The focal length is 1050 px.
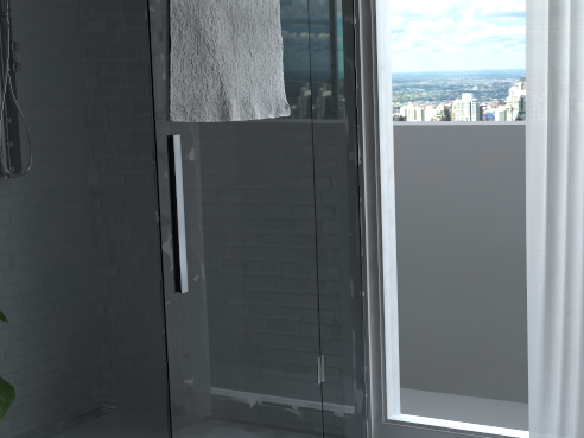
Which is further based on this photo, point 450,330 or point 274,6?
point 450,330

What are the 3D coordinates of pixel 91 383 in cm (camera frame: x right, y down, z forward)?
(-58, 48, 312)

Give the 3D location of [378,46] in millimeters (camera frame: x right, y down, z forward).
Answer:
(317, -631, 3828)

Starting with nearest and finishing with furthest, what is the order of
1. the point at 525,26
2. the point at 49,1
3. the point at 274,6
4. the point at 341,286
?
the point at 49,1, the point at 274,6, the point at 525,26, the point at 341,286

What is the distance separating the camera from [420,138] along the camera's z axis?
3832 mm

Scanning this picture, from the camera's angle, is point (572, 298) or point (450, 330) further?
point (450, 330)

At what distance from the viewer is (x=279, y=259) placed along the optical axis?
344 centimetres

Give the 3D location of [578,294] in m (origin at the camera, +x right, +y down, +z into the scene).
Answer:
(0.97, 0.26, 3.50)

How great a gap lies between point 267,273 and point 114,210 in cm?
61

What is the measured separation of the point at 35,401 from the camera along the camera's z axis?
3.26m

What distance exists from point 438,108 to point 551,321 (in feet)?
2.85

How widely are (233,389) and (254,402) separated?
0.45ft

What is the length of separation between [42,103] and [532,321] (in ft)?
5.78

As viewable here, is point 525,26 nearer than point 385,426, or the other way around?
point 525,26

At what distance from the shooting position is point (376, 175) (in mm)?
3892

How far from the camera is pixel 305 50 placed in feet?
11.6

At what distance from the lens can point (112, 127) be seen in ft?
9.68

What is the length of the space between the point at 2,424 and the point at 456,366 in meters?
1.61

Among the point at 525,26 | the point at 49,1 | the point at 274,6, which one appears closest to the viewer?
the point at 49,1

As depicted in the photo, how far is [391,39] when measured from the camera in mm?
3842

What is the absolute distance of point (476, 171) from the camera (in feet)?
12.3

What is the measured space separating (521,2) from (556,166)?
59cm

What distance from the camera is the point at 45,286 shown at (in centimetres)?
317
